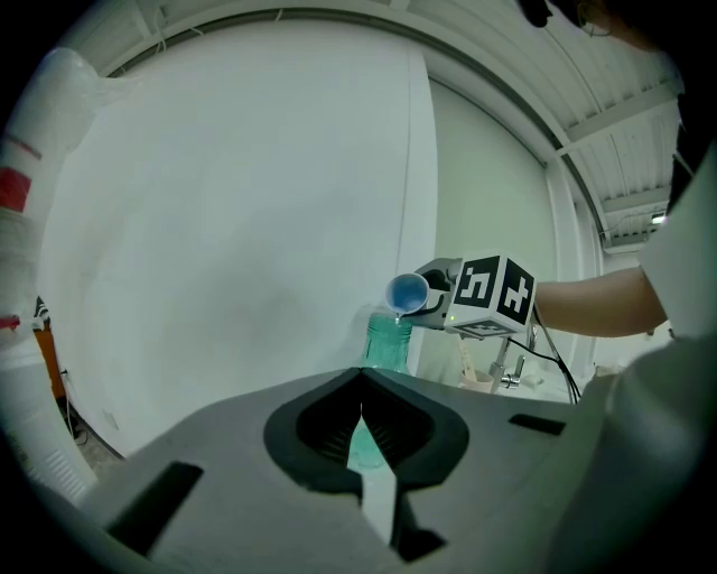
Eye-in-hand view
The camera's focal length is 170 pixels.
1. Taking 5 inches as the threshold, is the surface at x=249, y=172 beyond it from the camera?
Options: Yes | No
Yes
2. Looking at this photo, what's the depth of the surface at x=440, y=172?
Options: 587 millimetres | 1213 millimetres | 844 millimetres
587 millimetres
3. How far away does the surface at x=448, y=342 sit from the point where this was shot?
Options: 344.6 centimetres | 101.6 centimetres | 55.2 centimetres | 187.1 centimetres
55.2 centimetres
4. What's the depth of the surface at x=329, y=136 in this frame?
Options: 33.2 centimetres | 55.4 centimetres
33.2 centimetres
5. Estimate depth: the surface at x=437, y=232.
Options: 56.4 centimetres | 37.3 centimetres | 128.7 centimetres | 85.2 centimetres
56.4 centimetres
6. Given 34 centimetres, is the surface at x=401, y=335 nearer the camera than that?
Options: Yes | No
Yes
